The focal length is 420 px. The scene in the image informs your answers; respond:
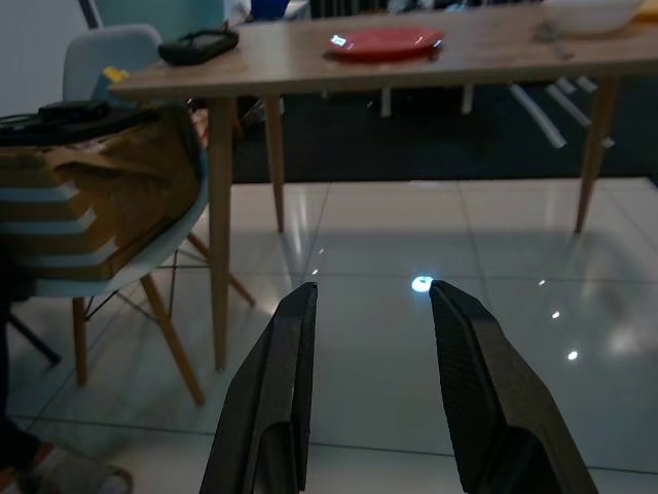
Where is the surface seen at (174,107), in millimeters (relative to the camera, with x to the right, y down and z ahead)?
(-316, -280, 861)

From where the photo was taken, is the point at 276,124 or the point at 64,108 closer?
the point at 64,108

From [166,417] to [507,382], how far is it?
103.6 centimetres

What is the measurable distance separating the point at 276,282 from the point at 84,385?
55.8 centimetres

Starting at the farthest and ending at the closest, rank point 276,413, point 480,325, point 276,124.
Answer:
point 276,124
point 480,325
point 276,413

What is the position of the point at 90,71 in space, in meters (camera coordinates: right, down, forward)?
(-0.501, -0.364, 0.885)

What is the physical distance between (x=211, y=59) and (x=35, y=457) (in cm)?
83.0

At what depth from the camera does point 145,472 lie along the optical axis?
2.777 feet

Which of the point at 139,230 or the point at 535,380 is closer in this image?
the point at 535,380

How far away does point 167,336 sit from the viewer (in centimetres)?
89.6

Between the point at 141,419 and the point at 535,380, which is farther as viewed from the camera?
the point at 141,419

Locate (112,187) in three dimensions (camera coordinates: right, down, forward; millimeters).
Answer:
(-358, -93, 695)

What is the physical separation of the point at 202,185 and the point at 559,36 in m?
0.722

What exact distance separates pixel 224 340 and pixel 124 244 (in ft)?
1.185

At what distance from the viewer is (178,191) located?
33.51 inches

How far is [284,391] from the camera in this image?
71mm

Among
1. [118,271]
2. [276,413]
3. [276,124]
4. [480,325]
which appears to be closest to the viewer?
[276,413]

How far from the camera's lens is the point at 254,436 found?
0.067m

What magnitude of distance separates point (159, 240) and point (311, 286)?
0.769 m

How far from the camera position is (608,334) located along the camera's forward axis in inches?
40.56

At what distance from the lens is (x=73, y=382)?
1051 mm

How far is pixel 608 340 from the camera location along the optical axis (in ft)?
3.332

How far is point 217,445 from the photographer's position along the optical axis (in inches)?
2.61
